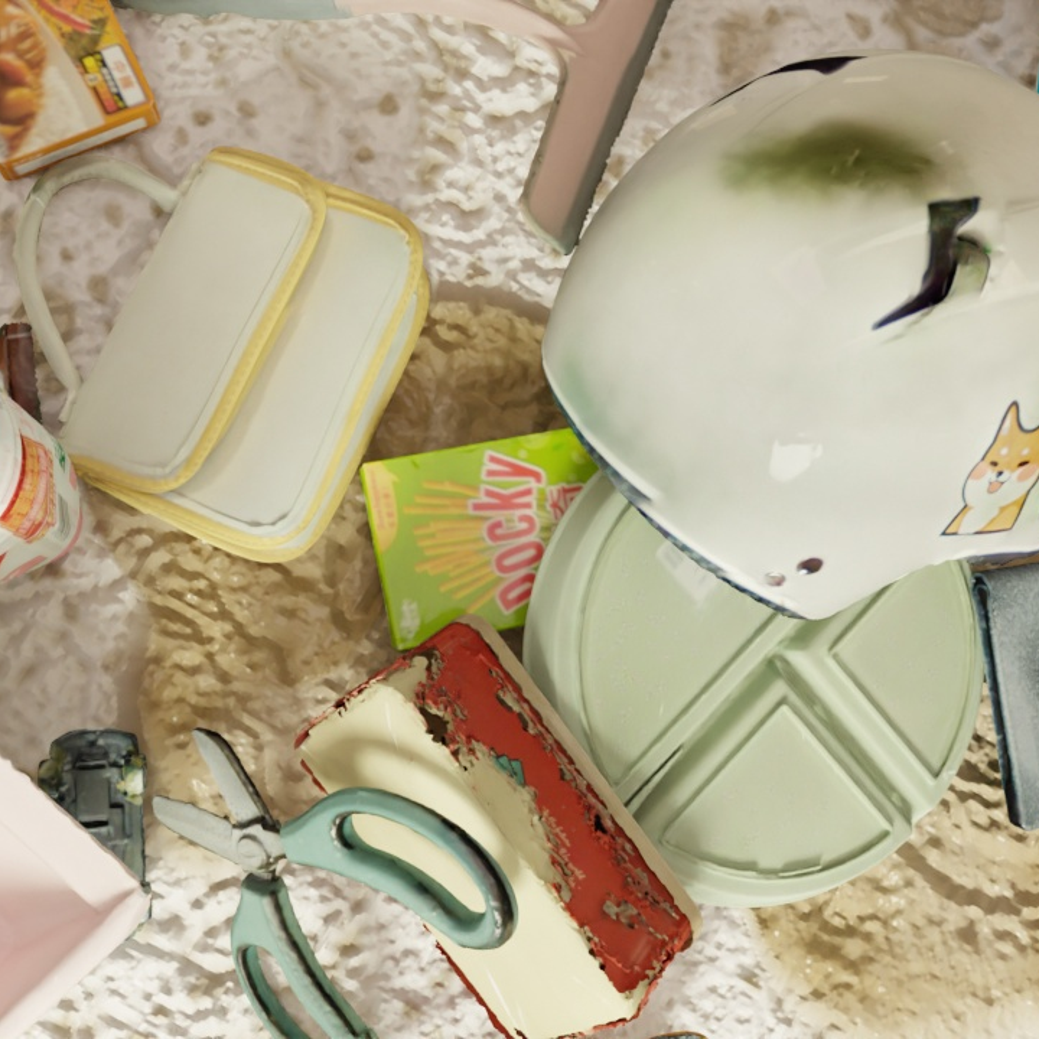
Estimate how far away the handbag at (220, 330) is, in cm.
57.4
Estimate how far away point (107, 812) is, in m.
0.54
